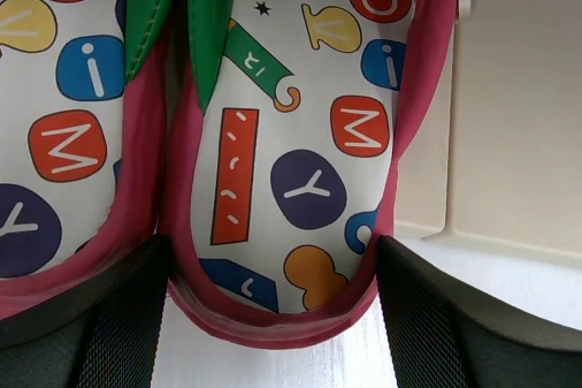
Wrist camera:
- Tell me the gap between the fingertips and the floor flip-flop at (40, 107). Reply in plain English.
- The distance from the fingertips to the floor flip-flop at (40, 107) is 3.3 in.
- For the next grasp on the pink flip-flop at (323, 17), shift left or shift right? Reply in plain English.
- With the gripper as reference, the pink flip-flop at (323, 17) sits to the right.
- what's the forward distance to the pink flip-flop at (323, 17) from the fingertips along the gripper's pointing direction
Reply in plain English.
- Projected onto the approach axis, the distance from the fingertips to the pink flip-flop at (323, 17) comes to 2.9 in.
